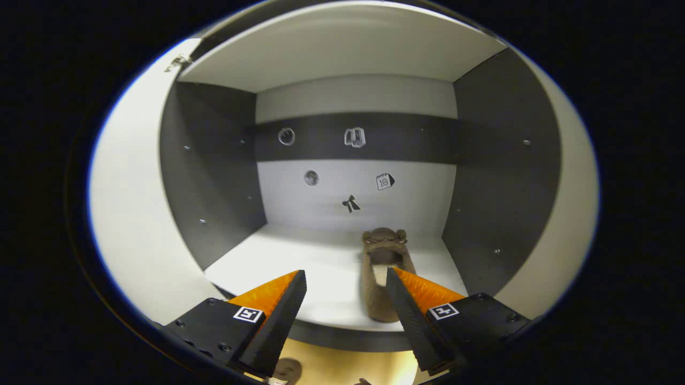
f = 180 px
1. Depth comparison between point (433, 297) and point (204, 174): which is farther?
point (204, 174)
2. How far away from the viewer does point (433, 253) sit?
around 31.7 cm
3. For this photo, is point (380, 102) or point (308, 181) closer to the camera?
point (380, 102)
